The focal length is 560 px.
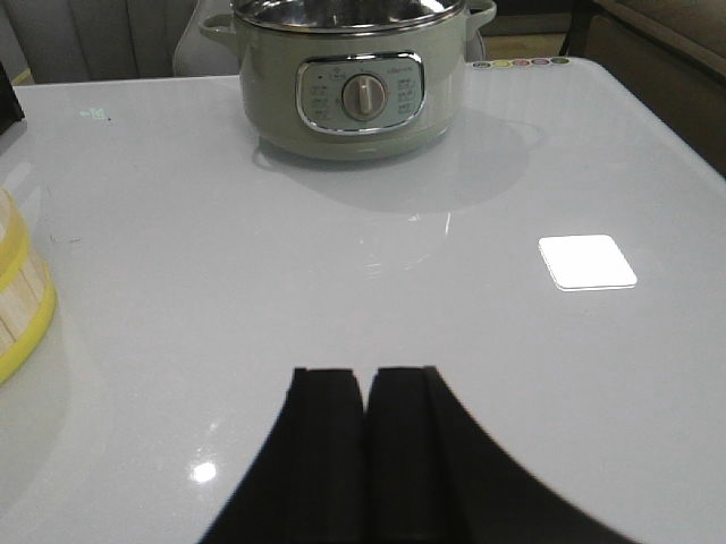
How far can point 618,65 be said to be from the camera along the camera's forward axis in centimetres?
148.0

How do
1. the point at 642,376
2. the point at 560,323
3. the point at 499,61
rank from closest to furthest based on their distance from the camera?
1. the point at 642,376
2. the point at 560,323
3. the point at 499,61

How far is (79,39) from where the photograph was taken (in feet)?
4.540

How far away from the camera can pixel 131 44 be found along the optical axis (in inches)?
55.60

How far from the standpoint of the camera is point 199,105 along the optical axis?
0.725 meters

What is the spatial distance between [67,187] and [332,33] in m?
0.312

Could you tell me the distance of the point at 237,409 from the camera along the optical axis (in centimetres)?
35.2

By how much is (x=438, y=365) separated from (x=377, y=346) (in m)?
0.044

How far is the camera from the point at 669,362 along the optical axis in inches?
14.64

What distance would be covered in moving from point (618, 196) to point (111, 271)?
459mm

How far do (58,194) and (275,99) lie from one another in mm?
239

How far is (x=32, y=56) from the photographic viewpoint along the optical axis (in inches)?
53.04

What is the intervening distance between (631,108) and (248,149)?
1.509 feet

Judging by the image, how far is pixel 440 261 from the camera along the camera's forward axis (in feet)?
1.508

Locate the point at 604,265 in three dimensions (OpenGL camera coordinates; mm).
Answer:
(196, -6, -451)

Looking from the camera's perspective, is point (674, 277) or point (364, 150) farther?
point (364, 150)

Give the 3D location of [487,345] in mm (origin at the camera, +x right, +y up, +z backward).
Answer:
(89, -60, -387)

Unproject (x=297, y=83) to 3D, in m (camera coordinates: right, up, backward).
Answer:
(-0.056, 0.161, -0.514)

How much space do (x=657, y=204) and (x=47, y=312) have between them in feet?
1.709

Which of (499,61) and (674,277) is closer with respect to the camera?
(674,277)

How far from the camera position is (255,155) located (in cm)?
61.6

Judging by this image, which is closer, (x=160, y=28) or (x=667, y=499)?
(x=667, y=499)

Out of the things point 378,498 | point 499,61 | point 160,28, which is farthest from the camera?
point 160,28
